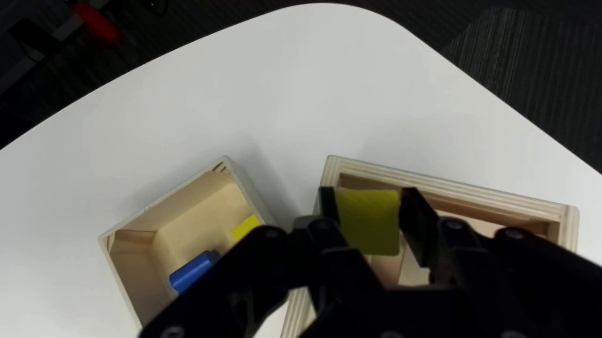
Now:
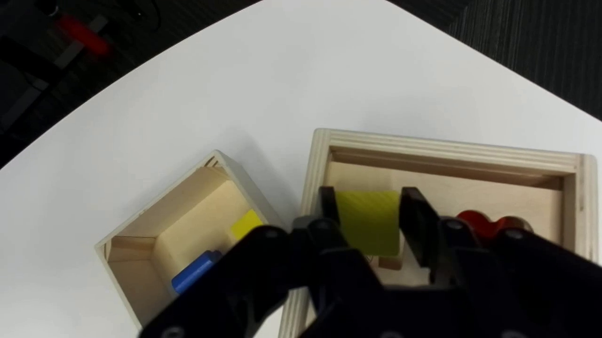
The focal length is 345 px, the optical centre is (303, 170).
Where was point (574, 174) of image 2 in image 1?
[558, 223]
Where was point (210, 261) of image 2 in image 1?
[209, 261]
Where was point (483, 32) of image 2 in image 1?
[484, 51]
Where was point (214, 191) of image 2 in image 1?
[216, 192]
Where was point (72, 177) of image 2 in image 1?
[75, 164]
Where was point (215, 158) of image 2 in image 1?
[223, 164]
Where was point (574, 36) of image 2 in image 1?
[569, 65]
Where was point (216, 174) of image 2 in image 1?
[221, 177]
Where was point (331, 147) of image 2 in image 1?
[341, 174]
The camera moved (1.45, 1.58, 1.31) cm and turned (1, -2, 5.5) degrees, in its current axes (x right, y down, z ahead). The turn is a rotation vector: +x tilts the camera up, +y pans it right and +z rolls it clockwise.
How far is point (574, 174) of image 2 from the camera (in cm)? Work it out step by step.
Match in image 1: (558, 223)
Lens distortion: small
Without the rotation = (558, 223) rotated by (-1, 2, -5.5) degrees = (582, 205)
Shift in y = 205 - 174 = 31 px
Pixels from centre = 205 - 170 = 35 px
Depth = (focal length × move down - pixels from centre × move ahead) / shift = (345 × 1.58 - 35 × 1.31) / 31 = (545.1 - 45.85) / 31 = 499.25 / 31 = 16.1 cm
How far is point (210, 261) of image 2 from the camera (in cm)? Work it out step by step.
Match in image 1: (209, 261)
Lens distortion: small
Without the rotation = (209, 261) rotated by (-1, 2, -5.5) degrees = (231, 275)
Shift in x = 231 - 210 = 21 px
Pixels from centre = 231 - 303 = -72 px
Depth = (focal length × move right - pixels from centre × move ahead) / shift = (345 × 1.45 - (-72) × 1.31) / 21 = (500.25 - (-94.32)) / 21 = 594.57 / 21 = 28.3 cm
